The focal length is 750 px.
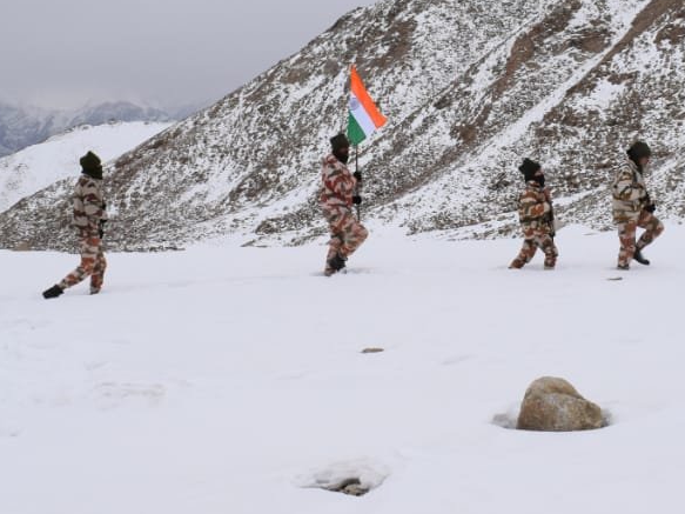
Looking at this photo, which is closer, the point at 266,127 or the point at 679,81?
the point at 679,81

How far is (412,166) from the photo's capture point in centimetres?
4462

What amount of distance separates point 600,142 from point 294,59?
121 ft

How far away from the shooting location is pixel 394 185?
1752 inches

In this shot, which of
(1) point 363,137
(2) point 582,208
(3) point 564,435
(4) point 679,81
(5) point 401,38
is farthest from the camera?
(5) point 401,38

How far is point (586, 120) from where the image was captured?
37000 mm

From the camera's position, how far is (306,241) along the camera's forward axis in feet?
124

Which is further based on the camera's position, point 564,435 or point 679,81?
point 679,81

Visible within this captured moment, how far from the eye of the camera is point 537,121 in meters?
38.9

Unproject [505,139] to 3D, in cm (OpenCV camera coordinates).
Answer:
(878, -629, 3913)

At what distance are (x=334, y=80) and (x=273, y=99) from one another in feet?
19.2

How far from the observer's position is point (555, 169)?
3562 cm

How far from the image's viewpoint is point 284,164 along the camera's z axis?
2189 inches

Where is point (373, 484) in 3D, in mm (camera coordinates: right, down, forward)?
(237, 1552, 5409)

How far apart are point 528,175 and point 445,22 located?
45.4m

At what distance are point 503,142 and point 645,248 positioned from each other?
21.8m

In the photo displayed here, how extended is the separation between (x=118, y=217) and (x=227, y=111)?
13223 mm

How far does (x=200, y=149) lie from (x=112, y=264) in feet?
145

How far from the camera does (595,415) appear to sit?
6.06m

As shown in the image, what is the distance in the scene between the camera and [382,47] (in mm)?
59122

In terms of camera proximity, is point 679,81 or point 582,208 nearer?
point 582,208

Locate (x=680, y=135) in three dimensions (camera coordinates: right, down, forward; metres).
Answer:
(15.48, -5.48, 32.27)

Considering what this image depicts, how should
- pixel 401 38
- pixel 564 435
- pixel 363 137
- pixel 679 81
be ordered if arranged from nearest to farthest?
pixel 564 435, pixel 363 137, pixel 679 81, pixel 401 38
